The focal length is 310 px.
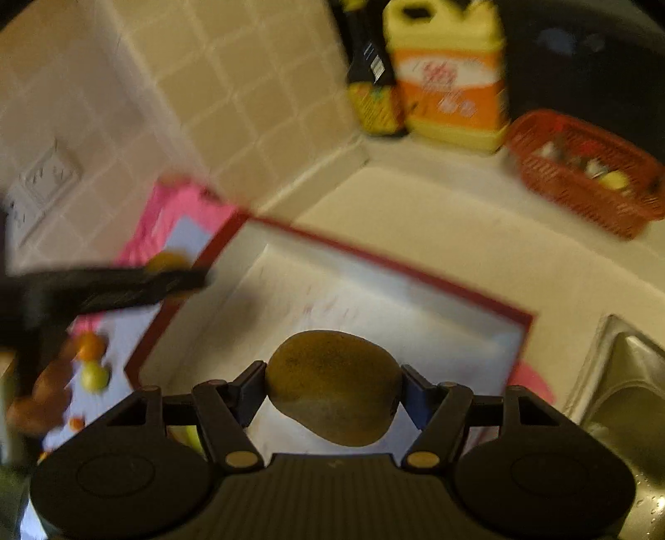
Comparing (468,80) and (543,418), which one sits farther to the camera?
(468,80)

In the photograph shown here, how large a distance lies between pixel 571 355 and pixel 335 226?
0.338 meters

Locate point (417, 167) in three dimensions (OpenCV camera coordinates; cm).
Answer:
(12.3, -18.6, 43.0)

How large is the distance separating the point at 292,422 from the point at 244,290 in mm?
166

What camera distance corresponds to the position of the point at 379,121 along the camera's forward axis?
42.0cm

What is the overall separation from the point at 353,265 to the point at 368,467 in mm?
219

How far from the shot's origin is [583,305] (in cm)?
25.3

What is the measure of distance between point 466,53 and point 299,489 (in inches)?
15.73

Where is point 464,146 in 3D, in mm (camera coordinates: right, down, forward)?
(179, -202, 371)

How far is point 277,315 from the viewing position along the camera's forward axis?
31.1 centimetres

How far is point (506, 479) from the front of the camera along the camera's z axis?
1.78 inches

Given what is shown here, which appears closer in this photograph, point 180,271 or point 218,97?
point 180,271

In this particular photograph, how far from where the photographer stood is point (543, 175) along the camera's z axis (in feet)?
0.881

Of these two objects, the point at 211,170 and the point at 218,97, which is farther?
the point at 211,170

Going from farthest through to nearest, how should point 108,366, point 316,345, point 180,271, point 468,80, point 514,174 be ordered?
point 108,366
point 514,174
point 468,80
point 180,271
point 316,345

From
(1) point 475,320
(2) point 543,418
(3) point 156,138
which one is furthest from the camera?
(3) point 156,138

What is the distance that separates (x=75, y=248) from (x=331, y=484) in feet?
1.932

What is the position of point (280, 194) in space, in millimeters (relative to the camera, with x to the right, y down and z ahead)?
(-80, -143, 438)

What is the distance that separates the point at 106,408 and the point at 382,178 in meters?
0.538

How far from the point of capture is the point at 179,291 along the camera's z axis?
7.24 inches

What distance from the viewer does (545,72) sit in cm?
24.3

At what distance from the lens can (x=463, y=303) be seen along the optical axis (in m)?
0.201

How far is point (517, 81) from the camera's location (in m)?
0.285
